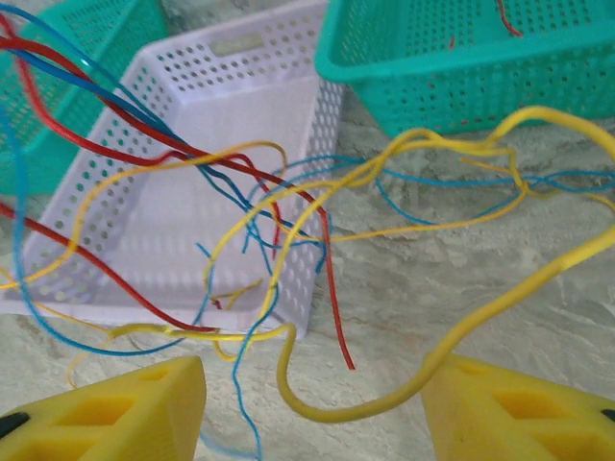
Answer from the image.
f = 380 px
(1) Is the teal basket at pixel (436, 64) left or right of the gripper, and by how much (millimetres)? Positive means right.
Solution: 80
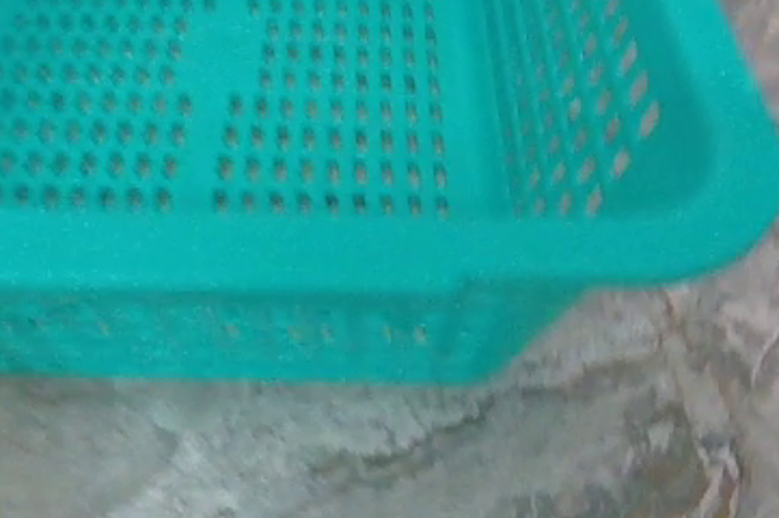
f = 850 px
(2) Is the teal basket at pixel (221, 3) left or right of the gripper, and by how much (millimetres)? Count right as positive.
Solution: -70
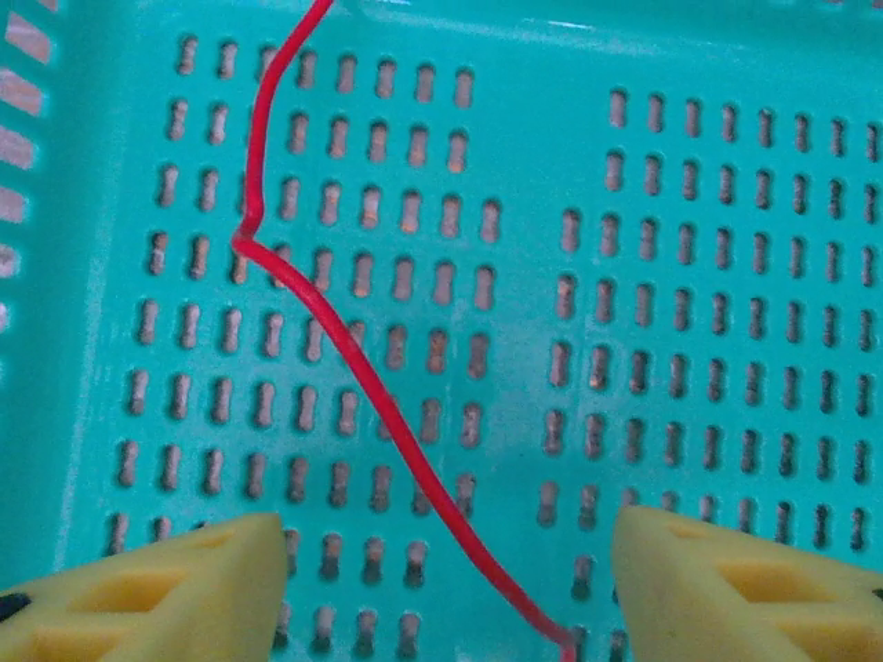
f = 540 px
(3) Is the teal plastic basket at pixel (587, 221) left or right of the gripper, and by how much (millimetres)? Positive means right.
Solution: 32
